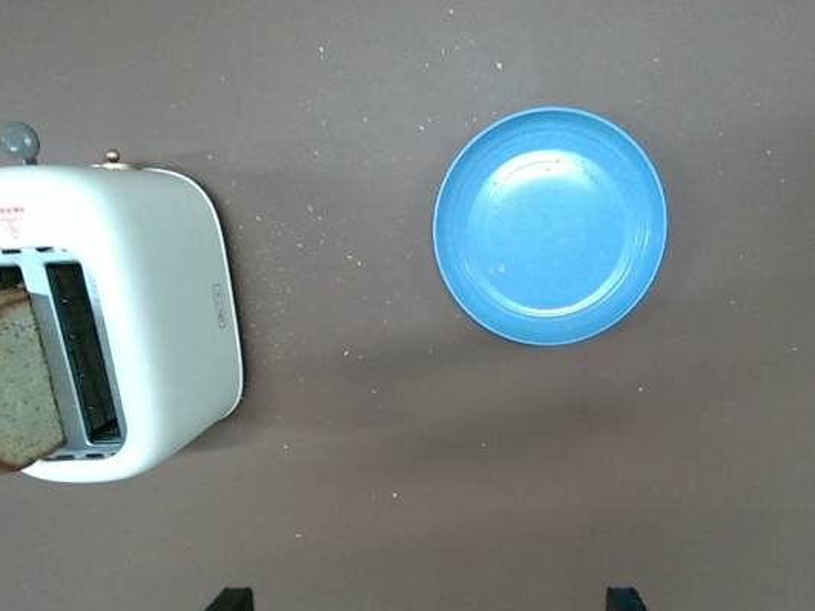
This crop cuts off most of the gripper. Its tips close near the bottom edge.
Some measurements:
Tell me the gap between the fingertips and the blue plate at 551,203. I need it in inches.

Approx. 16.5 inches

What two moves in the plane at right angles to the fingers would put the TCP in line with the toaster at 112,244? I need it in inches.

Left 8.9 inches, up 5.0 inches

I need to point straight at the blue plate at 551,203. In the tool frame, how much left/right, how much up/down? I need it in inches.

Right 3.2 inches, up 7.1 inches

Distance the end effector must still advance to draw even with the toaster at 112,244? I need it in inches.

Approx. 9.3 inches

